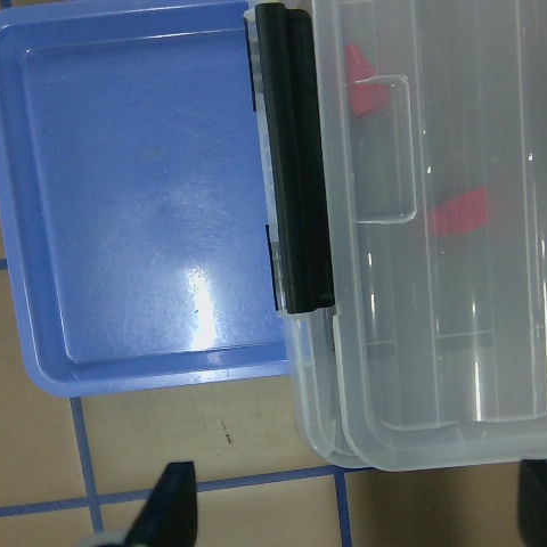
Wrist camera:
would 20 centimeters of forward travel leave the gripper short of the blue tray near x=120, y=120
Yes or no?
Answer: yes
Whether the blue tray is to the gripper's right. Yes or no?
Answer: no
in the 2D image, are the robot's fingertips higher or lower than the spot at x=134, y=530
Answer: higher
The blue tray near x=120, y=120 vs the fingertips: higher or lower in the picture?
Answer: higher
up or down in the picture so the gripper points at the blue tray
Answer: up
